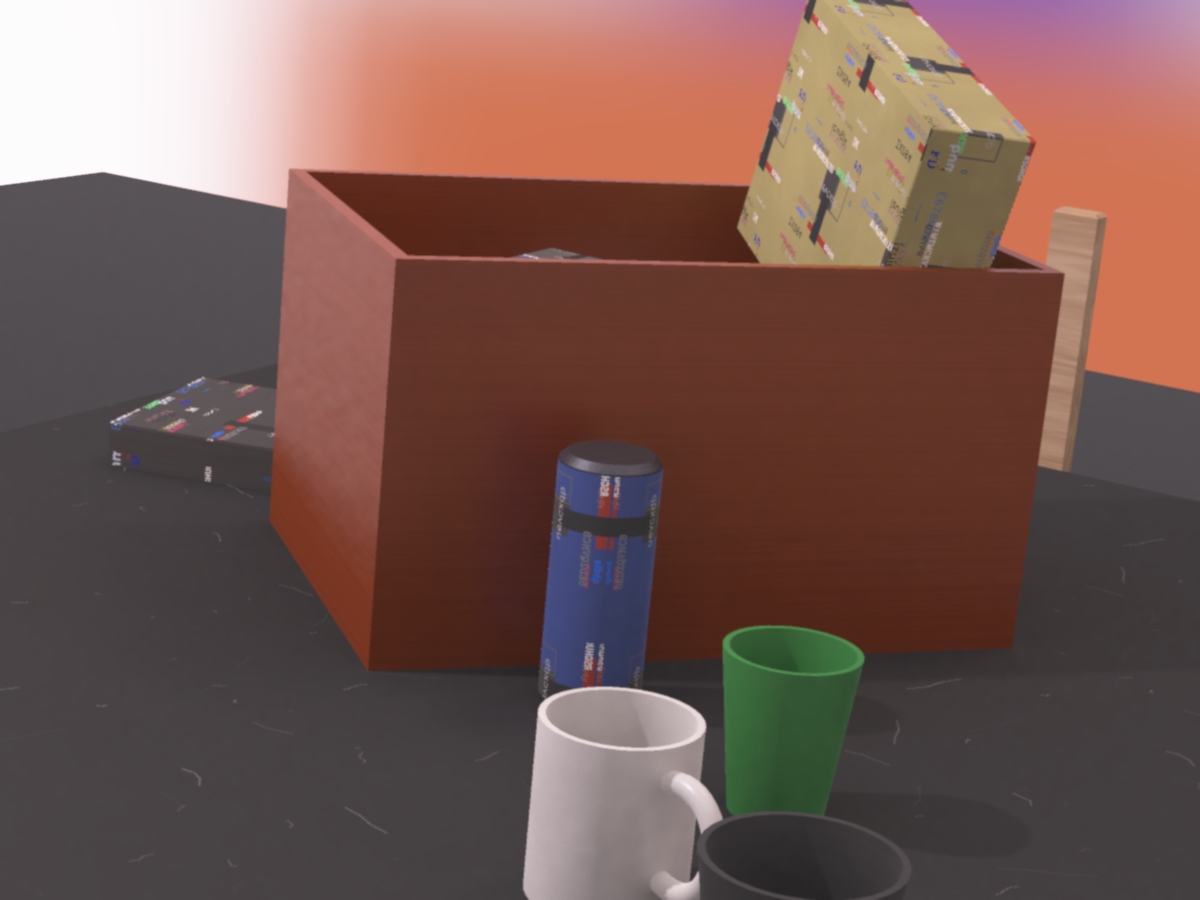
How far is the cup at <785, 716> from where the picture was taken? In feet, please.
Around 3.6 feet.
Please tell me the depth of the box at <882, 148> as seen from the camera. In feet, please.
Around 4.4 feet.
Give me the range from the camera to the mug at <616, 797>. In feet, please.
Around 3.3 feet.
What's the distance to point <371, 597> from the camera position? In feet, please.
Around 4.2 feet.
From where this photo was taken, how far away is point <769, 274>? In feet, please.
Around 4.2 feet.
Guess how far the can at <600, 567> is from the lens. In feet, please.
Around 4.0 feet.
